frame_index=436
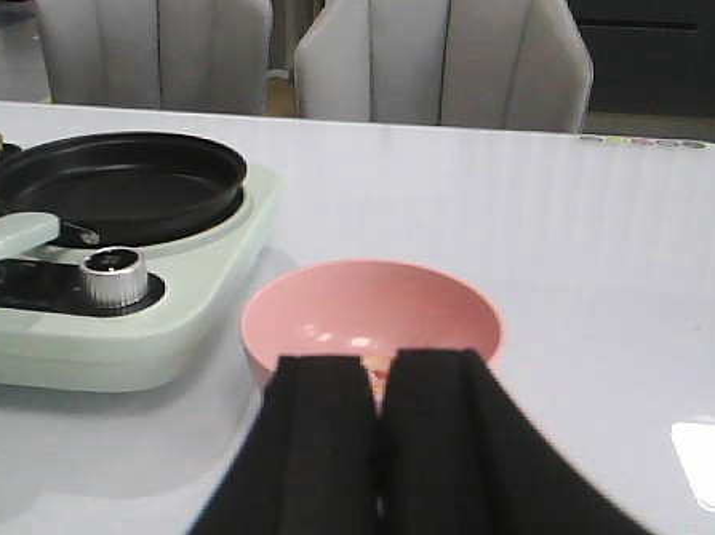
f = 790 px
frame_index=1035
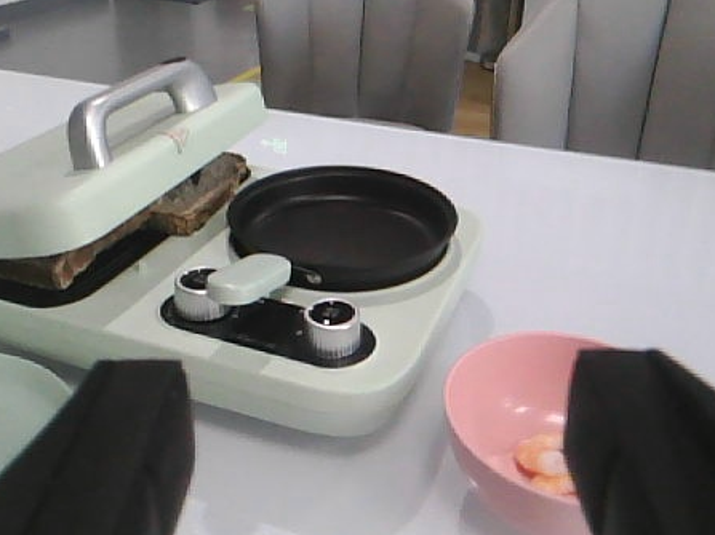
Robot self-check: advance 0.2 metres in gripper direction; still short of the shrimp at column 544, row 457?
yes
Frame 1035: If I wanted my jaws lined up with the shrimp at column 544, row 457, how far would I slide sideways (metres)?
right: 0.092 metres
